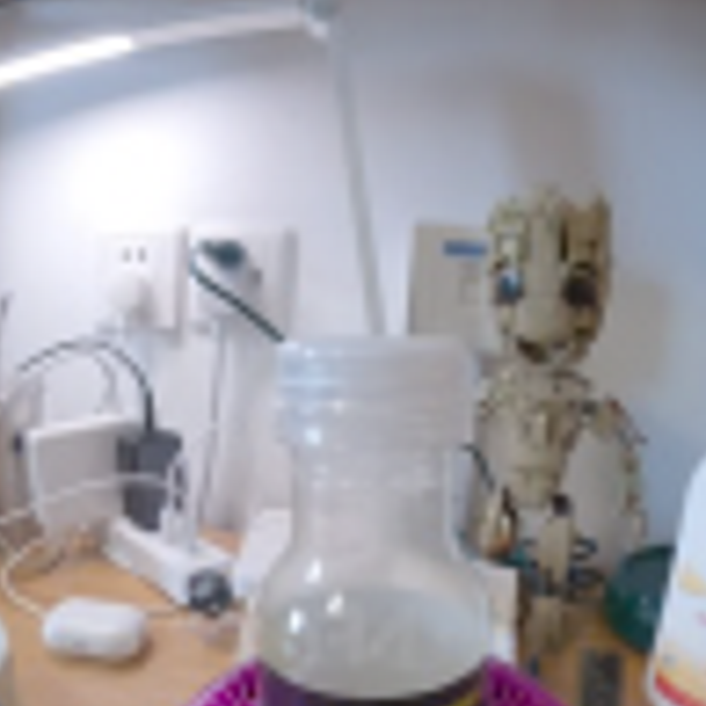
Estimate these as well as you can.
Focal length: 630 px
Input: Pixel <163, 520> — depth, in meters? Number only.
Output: 0.397
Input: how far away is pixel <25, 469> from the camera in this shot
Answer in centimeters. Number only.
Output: 41.3
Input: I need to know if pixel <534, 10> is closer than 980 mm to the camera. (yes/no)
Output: yes
